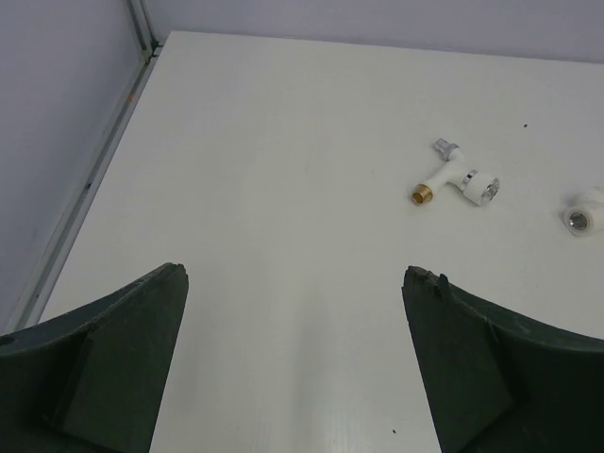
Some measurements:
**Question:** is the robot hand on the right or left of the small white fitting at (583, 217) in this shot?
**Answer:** Left.

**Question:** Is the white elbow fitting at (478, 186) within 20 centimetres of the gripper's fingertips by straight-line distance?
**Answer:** No.

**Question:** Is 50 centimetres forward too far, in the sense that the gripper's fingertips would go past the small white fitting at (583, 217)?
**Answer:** Yes.

